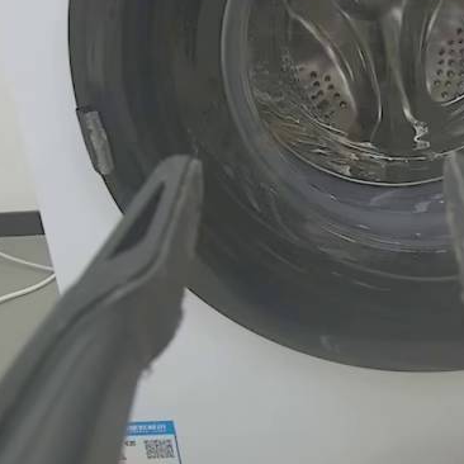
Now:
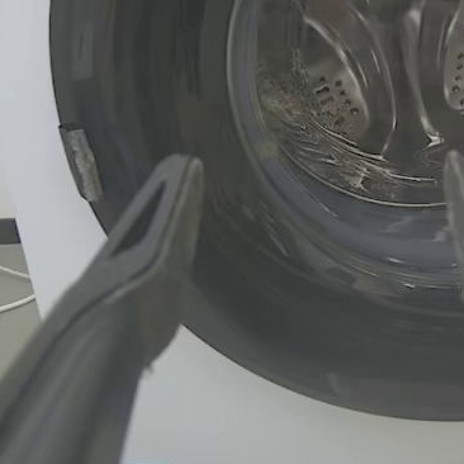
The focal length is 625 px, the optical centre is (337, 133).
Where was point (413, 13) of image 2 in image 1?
[396, 11]
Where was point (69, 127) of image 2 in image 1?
[85, 109]
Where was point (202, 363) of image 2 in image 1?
[209, 327]
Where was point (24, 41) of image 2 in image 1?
[46, 35]
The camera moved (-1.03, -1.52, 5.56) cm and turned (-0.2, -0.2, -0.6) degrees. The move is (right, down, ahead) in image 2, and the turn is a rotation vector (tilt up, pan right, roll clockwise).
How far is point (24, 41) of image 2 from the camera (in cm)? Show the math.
In image 1: (46, 35)
Lens distortion: small
Without the rotation = (46, 35) rotated by (0.2, 0.2, 0.6) degrees = (50, 30)
Disparity in x = 50 - 24 = 26 px
Pixels from centre = 50 - 337 = -287 px
Depth = (focal length * move right - pixels from centre * move ahead) / disparity = (625 * (-1.03) - (-287) * 5.56) / 26 = (-643.75 - (-1595.72)) / 26 = 951.97 / 26 = 36.6 cm
